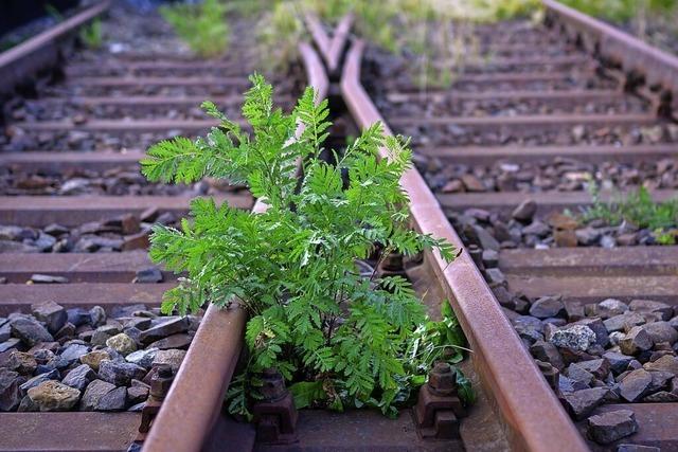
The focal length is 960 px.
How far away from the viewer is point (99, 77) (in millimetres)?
7711

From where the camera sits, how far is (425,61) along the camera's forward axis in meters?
7.68

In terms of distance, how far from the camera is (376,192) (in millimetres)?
2469

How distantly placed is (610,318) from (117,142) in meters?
3.52

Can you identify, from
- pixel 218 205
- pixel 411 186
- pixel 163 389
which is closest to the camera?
pixel 163 389

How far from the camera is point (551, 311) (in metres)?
3.17

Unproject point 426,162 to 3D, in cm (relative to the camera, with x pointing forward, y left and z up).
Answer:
(500, -45, 33)

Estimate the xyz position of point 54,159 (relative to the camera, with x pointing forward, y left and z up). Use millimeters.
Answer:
(5230, 1547, 363)

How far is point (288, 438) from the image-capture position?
7.54 ft

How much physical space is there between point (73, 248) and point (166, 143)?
169 cm

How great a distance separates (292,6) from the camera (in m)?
9.03

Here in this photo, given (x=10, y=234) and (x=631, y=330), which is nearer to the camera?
(x=631, y=330)

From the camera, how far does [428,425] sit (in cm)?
233

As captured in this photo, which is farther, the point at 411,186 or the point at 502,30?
the point at 502,30

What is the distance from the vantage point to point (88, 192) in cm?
477

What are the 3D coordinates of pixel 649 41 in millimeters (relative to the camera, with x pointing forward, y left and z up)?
(8453, -2734, 1621)

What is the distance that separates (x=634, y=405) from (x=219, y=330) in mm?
1091

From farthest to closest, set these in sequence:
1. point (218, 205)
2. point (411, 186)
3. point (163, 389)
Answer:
point (218, 205)
point (411, 186)
point (163, 389)

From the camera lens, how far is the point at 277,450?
7.43 ft

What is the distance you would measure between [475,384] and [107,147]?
3778 millimetres

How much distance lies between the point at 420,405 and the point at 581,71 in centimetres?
568

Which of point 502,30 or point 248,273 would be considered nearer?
point 248,273

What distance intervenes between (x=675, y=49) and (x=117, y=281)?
21.1ft
